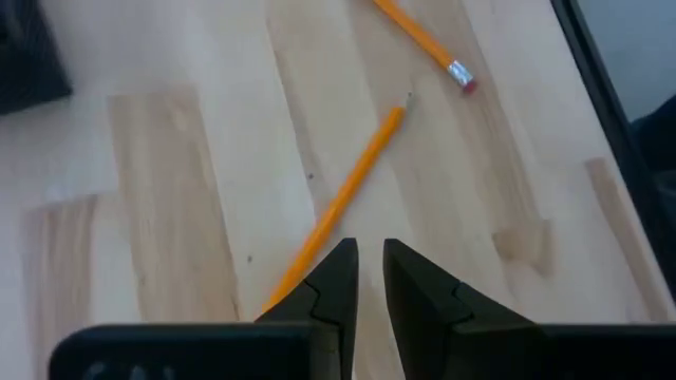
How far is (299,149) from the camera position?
17.9 centimetres

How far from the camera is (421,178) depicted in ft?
0.615

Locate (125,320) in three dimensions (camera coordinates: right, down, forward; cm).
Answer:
(-9.4, 5.6, 14.8)

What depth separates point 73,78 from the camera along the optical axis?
0.554 feet

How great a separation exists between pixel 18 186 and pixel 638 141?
345 millimetres

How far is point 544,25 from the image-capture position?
227mm

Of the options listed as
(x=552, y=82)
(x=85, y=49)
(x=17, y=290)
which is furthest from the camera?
(x=552, y=82)

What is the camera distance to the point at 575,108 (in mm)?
218

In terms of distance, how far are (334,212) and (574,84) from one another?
18.2 centimetres

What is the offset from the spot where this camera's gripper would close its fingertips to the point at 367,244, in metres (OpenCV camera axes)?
(0.003, 0.007, 0.064)

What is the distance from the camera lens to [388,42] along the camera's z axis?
20.3 centimetres

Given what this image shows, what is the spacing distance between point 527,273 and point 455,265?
0.042m

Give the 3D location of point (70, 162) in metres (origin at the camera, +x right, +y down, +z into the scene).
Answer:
(-0.128, -0.015, 0.160)

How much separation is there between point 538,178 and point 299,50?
0.518 feet

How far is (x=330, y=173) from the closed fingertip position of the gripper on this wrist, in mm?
77

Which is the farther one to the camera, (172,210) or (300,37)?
(300,37)

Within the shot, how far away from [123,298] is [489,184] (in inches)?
7.61

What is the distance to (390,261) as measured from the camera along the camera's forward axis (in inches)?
3.73

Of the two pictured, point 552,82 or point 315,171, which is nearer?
point 315,171

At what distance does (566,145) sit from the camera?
210 millimetres

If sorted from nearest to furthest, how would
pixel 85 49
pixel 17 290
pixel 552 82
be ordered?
pixel 17 290, pixel 85 49, pixel 552 82

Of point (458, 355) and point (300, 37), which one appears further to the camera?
point (300, 37)

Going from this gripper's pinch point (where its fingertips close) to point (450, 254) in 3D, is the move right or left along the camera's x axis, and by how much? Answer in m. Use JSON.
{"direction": "right", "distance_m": 0.048}

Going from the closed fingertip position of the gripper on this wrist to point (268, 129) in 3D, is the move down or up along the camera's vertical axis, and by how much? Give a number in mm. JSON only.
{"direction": "up", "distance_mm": 53}

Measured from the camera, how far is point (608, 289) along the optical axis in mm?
192

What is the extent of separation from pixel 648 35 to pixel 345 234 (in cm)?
25.7

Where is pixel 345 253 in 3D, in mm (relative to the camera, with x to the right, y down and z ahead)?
(1, 16, 91)
